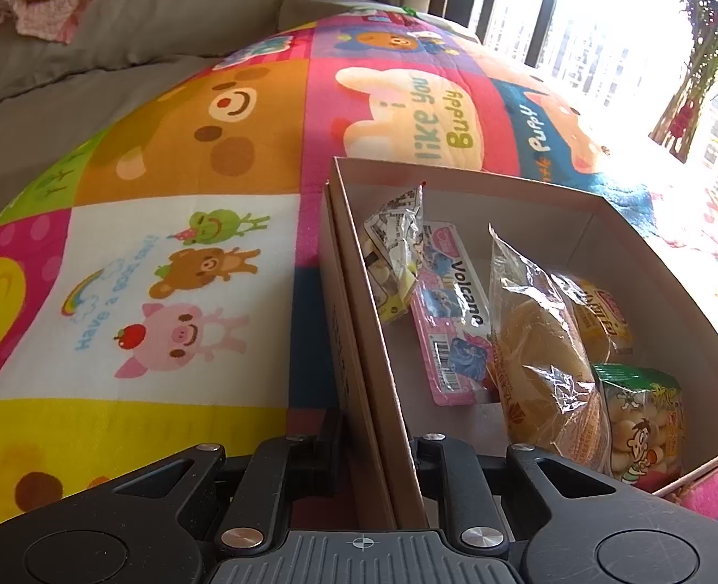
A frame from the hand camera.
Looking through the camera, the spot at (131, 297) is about 21.8 cm away.
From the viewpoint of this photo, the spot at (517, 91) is 40.4 cm away.
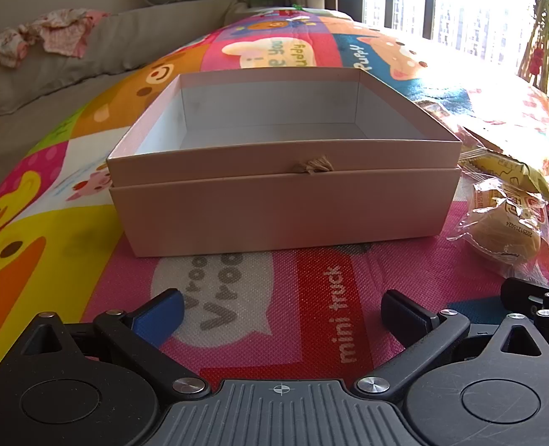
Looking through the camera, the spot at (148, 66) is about 45.0 cm away.
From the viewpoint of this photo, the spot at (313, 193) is 16.2 cm away.
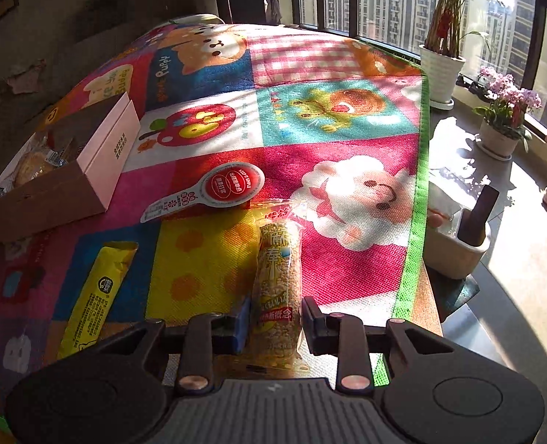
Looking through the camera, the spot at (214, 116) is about 37.6 cm away.
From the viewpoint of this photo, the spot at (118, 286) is 18.2 cm away.
